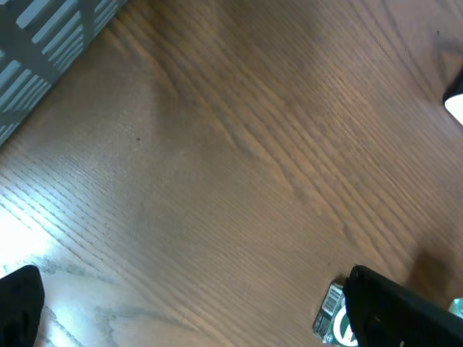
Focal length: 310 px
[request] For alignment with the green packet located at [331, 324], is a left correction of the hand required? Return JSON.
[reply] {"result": false}
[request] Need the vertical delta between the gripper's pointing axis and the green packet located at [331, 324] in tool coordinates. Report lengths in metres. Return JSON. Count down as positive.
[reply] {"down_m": 0.239}
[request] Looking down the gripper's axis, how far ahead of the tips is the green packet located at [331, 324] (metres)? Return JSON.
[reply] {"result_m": 0.174}
